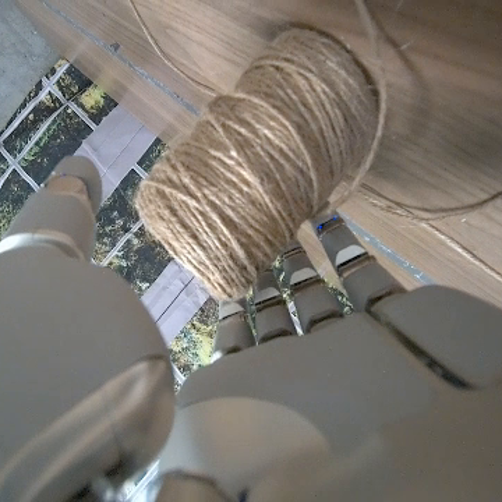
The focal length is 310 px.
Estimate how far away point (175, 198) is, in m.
0.12
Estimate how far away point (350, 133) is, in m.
0.13
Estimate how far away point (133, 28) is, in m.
0.29
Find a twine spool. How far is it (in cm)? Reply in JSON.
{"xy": [244, 180], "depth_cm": 12.2}
